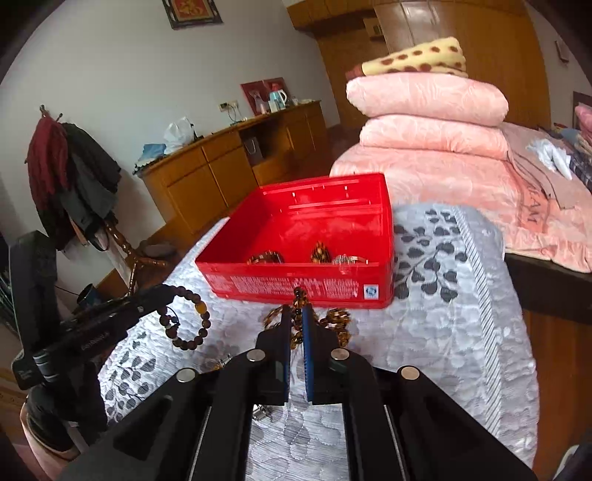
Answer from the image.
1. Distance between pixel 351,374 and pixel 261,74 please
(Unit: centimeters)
~311.3 centimeters
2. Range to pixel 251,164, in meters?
~1.905 meters
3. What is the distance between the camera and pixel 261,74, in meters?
~2.172 meters
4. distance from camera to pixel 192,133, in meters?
~1.482 meters
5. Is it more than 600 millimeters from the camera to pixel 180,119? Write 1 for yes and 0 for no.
1
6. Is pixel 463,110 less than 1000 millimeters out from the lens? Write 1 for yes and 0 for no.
1
